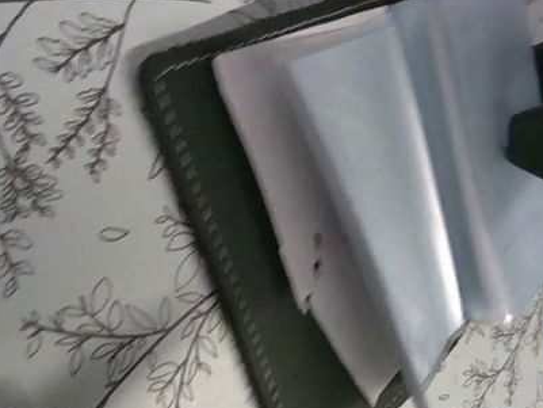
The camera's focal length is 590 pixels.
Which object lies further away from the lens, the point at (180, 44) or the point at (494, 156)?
the point at (494, 156)

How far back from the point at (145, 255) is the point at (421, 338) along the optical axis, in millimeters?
38 millimetres

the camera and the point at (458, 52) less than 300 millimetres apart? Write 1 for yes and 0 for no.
1

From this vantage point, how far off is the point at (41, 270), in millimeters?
99 millimetres

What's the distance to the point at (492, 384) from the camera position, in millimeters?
200 millimetres

